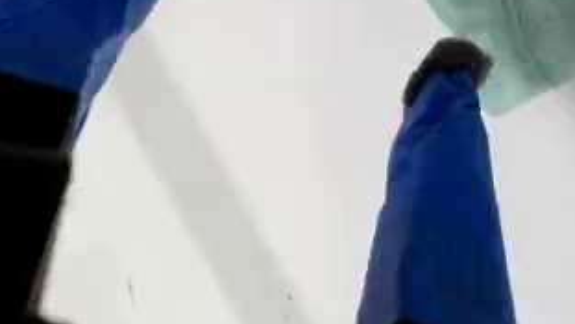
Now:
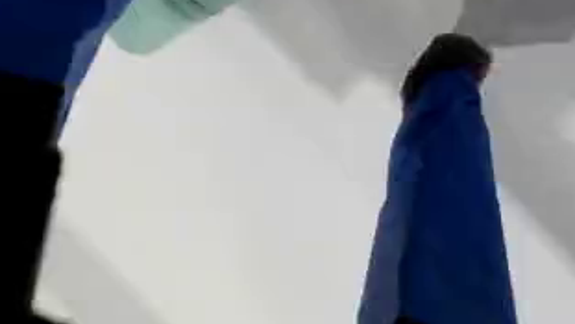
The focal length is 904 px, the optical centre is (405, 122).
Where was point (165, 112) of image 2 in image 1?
[330, 8]
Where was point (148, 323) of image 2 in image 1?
[238, 177]
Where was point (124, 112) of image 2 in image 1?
[294, 2]
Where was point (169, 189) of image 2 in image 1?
[306, 69]
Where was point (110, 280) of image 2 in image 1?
[218, 136]
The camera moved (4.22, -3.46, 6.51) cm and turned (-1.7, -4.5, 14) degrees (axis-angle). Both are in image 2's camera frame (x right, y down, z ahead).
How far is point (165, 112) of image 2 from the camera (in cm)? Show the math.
In image 1: (330, 8)
Lens distortion: small
Without the rotation = (330, 8) rotated by (1.7, 4.5, -14) degrees = (372, -6)
Shift in x = 372 - 165 = 207 px
Pixels from centre = 372 - 405 = -33 px
Depth = (focal length · move right - pixels from centre · move ahead) / shift = (904 · 4.22 - (-33) · 6.51) / 207 = (3814.88 - (-214.83)) / 207 = 4029.71 / 207 = 19.5 cm
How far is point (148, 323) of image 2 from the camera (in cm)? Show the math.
In image 1: (238, 177)
Lens distortion: small
Without the rotation = (238, 177) rotated by (1.7, 4.5, -14) degrees = (325, 180)
Shift in x = 325 - 148 = 177 px
Pixels from centre = 325 - 405 = -80 px
Depth = (focal length · move right - pixels from centre · move ahead) / shift = (904 · 4.22 - (-80) · 6.51) / 177 = (3814.88 - (-520.8)) / 177 = 4335.68 / 177 = 24.5 cm
